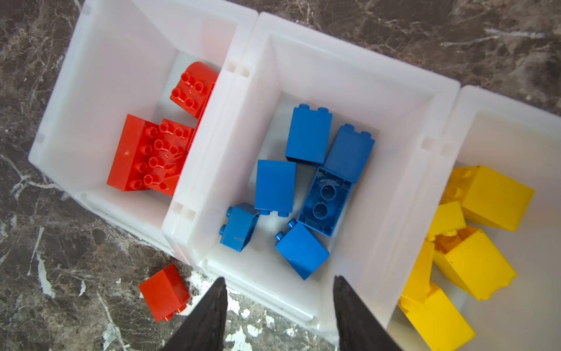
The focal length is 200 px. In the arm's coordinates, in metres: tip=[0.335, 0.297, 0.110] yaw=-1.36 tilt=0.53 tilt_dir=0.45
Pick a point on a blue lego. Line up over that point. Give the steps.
Blue lego: pixel (299, 246)
Where the gripper would land: (289, 241)
Error right in the picture ≈ 0.008 m
Error up in the picture ≈ -0.004 m
Picture right, in the arm's axes = (cos(yaw), sin(yaw)) = (cos(-1.36), sin(-1.36)) = (0.209, -0.978)
Picture up, in the arm's axes = (-sin(yaw), cos(yaw)) = (0.978, 0.209)
Move = error right * picture right + error up * picture up = 0.008 * (0.209, -0.978) + (-0.004) * (0.978, 0.209) = (-0.002, -0.009) m
Goal = tip + move = (0.335, 0.297) + (-0.002, -0.009) = (0.333, 0.288) m
Length of the move = sqrt((-0.002)^2 + (-0.009)^2) = 0.009 m
Lined up before moving (within 0.02 m)? 0.009 < 0.02, so yes
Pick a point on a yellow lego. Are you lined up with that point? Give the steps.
Yellow lego: pixel (470, 261)
Where the gripper would land: (289, 241)
Error right in the picture ≈ 0.133 m
Error up in the picture ≈ -0.006 m
Picture right, in the arm's axes = (cos(yaw), sin(yaw)) = (cos(-1.36), sin(-1.36)) = (0.209, -0.978)
Picture up, in the arm's axes = (-sin(yaw), cos(yaw)) = (0.978, 0.209)
Move = error right * picture right + error up * picture up = 0.133 * (0.209, -0.978) + (-0.006) * (0.978, 0.209) = (0.022, -0.131) m
Goal = tip + move = (0.335, 0.297) + (0.022, -0.131) = (0.357, 0.166) m
Length of the move = sqrt(0.022^2 + (-0.131)^2) = 0.133 m
Lined up (within 0.02 m)? 0.133 >= 0.02, so no
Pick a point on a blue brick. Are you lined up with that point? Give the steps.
Blue brick: pixel (275, 172)
Where the gripper would land: (289, 241)
Error right in the picture ≈ -0.009 m
Error up in the picture ≈ 0.056 m
Picture right, in the arm's axes = (cos(yaw), sin(yaw)) = (cos(-1.36), sin(-1.36)) = (0.209, -0.978)
Picture up, in the arm's axes = (-sin(yaw), cos(yaw)) = (0.978, 0.209)
Move = error right * picture right + error up * picture up = -0.009 * (0.209, -0.978) + 0.056 * (0.978, 0.209) = (0.053, 0.021) m
Goal = tip + move = (0.335, 0.297) + (0.053, 0.021) = (0.388, 0.318) m
Length of the move = sqrt(0.053^2 + 0.021^2) = 0.057 m
Lined up (within 0.02 m)? 0.057 >= 0.02, so no
